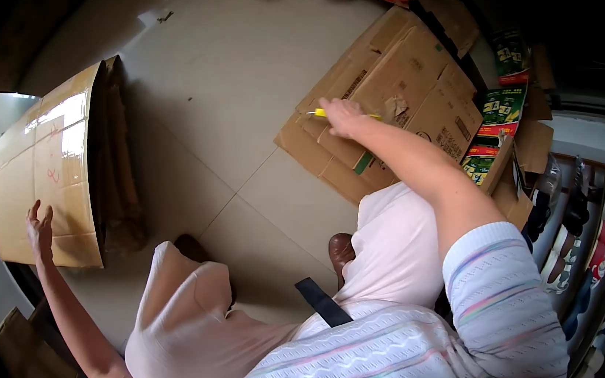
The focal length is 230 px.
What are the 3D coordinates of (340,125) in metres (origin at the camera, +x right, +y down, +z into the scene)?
(0.070, -0.117, 0.405)

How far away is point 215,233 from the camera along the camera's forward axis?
55.1 cm

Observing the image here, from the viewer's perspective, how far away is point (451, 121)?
56.4 cm

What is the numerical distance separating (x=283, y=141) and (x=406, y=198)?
319 mm

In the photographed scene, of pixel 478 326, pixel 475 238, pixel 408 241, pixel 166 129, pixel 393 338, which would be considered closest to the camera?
pixel 478 326

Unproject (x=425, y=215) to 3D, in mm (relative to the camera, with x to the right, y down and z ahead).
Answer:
(176, 37, 290)

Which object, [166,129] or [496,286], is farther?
[166,129]

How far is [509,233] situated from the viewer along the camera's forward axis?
131mm

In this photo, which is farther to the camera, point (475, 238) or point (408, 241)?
point (408, 241)

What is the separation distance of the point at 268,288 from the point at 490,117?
36.39 inches

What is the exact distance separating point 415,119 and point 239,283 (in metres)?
0.66

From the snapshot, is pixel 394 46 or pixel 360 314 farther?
pixel 394 46

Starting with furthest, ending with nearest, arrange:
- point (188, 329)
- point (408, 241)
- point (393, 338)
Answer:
point (408, 241) → point (188, 329) → point (393, 338)

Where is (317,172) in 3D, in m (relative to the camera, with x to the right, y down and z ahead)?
(0.038, -0.042, 0.564)

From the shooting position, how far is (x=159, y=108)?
1.461 ft

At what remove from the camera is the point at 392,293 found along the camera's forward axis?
12.49 inches

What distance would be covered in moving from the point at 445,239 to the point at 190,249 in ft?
1.87

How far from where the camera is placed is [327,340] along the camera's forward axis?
0.718 ft

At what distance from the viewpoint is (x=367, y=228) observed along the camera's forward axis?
0.36 m

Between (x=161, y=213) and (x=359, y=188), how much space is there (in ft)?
1.70

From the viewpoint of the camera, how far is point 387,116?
52.3 cm

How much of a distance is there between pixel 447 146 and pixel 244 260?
0.68m

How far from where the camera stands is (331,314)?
310 millimetres
